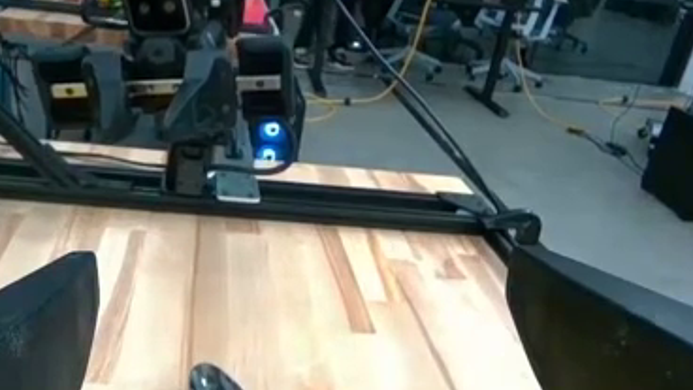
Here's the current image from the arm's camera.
The surface at (573, 112) is how far from the camera? Answer in a sentence. Answer: Measured from the camera, the surface at (573, 112) is 488.1 centimetres away.
Between the surface at (481, 236) and the surface at (573, 341), which is nearer the lens? Answer in a sentence. Answer: The surface at (573, 341) and the surface at (481, 236) differ in depth, and the closer of them is the surface at (573, 341).
How far from the surface at (481, 236) is the surface at (656, 117)? Answer in a sentence. Answer: The surface at (656, 117) and the surface at (481, 236) sit about 451.1 centimetres from each other.
Work out how far the surface at (567, 251) is from the surface at (68, 98). Answer in a sentence. Answer: The real-world distance between the surface at (567, 251) and the surface at (68, 98) is approximately 263.0 centimetres.
Estimate how far from the lens the surface at (567, 251) is. Answer in a sentence. Answer: The camera sees the surface at (567, 251) at a depth of 277.5 centimetres.
Give me the range from the camera to the surface at (115, 372). Answer in a sentence. Answer: From the viewpoint of this photo, the surface at (115, 372) is 44.7 centimetres away.
Which is at a greater distance from the camera, the surface at (656, 117) or the surface at (68, 98)? Answer in a sentence. Answer: Of the surface at (656, 117) and the surface at (68, 98), the more distant from the viewpoint is the surface at (656, 117).
Taking depth into account, what's the distance between the surface at (573, 112) and the surface at (115, 372)? Answer in a sentence. Answer: The surface at (573, 112) and the surface at (115, 372) sit about 486.6 centimetres from each other.
